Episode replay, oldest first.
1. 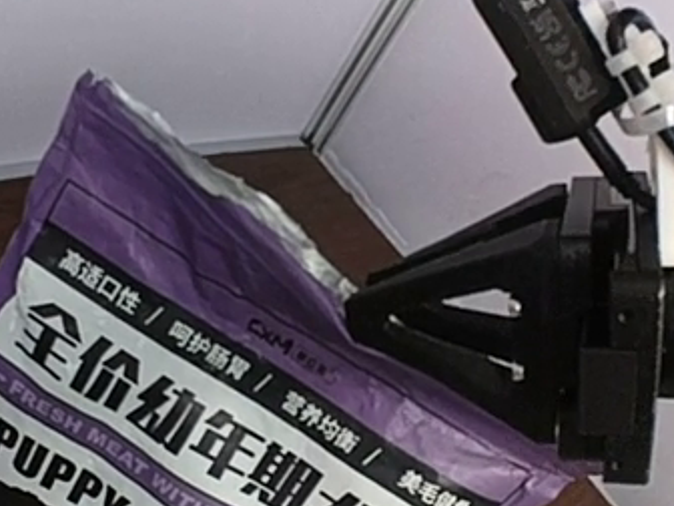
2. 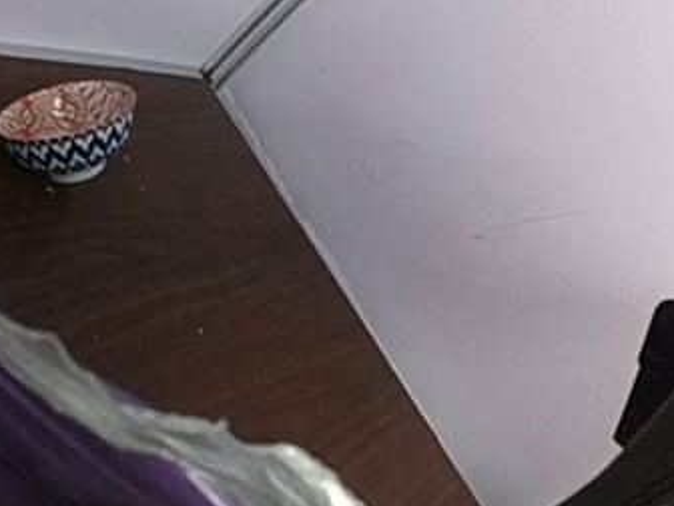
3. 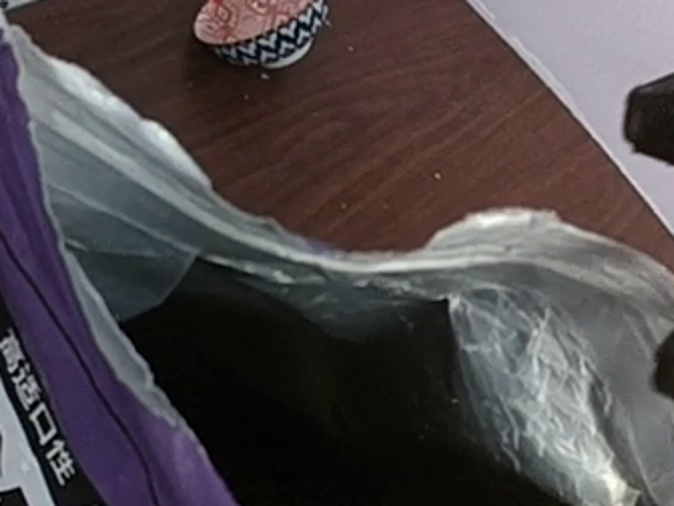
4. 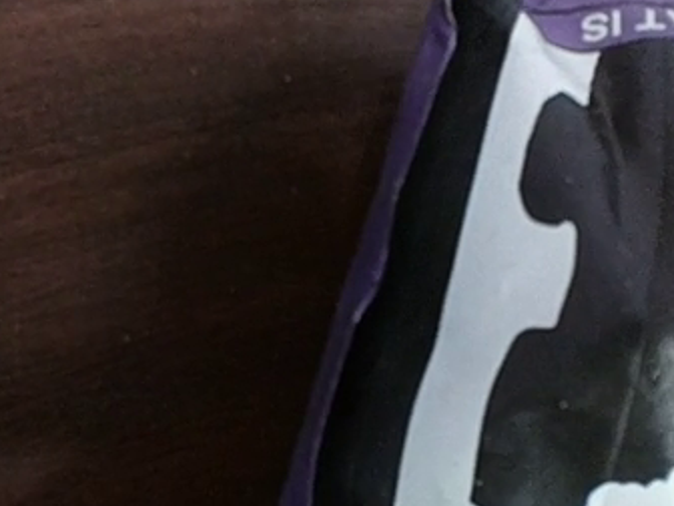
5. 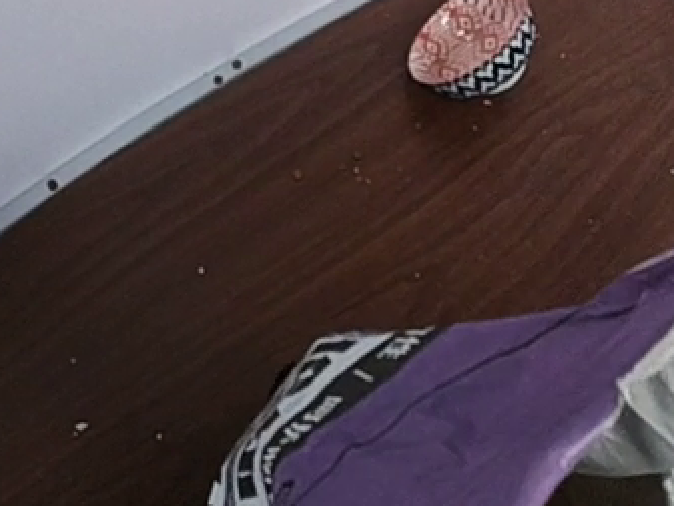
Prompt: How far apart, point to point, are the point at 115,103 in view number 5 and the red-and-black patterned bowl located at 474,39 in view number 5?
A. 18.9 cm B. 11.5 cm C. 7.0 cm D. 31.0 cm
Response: D

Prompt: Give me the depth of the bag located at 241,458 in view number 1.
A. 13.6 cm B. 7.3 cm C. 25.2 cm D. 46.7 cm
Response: C

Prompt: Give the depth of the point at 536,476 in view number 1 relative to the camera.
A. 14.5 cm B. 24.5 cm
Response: B

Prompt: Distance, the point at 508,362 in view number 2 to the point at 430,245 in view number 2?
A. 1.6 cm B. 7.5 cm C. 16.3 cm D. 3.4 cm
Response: C

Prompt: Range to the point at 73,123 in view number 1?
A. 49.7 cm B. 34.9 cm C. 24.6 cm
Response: C

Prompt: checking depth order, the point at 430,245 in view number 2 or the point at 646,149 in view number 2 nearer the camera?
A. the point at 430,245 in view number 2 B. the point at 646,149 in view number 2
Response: B

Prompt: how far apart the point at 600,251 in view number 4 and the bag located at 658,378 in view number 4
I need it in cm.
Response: 1.9 cm

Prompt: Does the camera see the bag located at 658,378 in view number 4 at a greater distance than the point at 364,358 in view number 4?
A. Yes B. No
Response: B

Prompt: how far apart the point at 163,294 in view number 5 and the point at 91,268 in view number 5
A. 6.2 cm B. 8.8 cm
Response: A

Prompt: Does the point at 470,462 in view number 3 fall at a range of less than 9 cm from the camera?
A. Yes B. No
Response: B

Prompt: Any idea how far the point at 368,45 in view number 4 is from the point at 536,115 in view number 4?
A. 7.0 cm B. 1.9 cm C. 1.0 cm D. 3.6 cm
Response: A

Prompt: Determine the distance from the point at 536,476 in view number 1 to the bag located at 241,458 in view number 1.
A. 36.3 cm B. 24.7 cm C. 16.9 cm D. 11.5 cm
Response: D

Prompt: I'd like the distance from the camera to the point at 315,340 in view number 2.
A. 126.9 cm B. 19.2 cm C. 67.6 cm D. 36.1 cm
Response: C

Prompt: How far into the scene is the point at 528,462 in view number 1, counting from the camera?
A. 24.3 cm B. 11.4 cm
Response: A

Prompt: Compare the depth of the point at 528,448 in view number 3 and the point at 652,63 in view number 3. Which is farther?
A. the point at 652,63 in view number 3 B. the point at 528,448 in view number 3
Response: A

